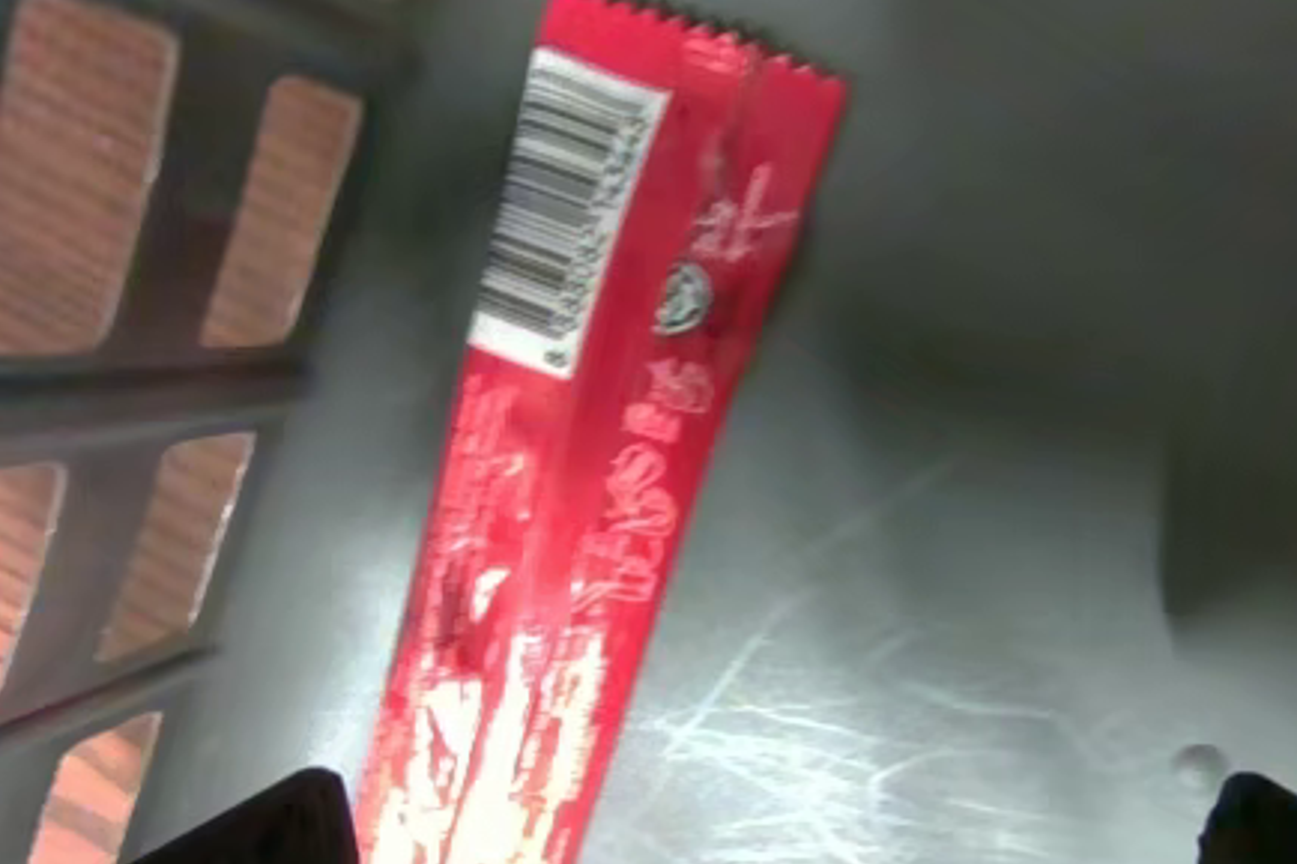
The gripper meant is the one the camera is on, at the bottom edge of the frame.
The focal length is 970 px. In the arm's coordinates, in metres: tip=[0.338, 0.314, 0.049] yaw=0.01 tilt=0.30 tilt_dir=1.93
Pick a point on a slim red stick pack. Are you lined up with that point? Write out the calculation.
Slim red stick pack: at (679, 124)
Going straight down, the gripper lands at: (787, 703)
Error right in the picture ≈ -0.013 m
Error up in the picture ≈ 0.070 m
Picture right, in the arm's axes = (cos(yaw), sin(yaw)) = (cos(0.01), sin(0.01)) = (1.000, 0.010)
Picture up, in the arm's axes = (-sin(yaw), cos(yaw)) = (-0.010, 1.000)
Move = error right * picture right + error up * picture up = -0.013 * (1.000, 0.010) + 0.070 * (-0.010, 1.000) = (-0.014, 0.070) m
Target = tip + move = (0.338, 0.314) + (-0.014, 0.070) = (0.324, 0.384) m
Distance to move = sqrt((-0.014)^2 + 0.070^2) = 0.071 m
Lined up (within 0.02 m)? 0.071 >= 0.02, so no
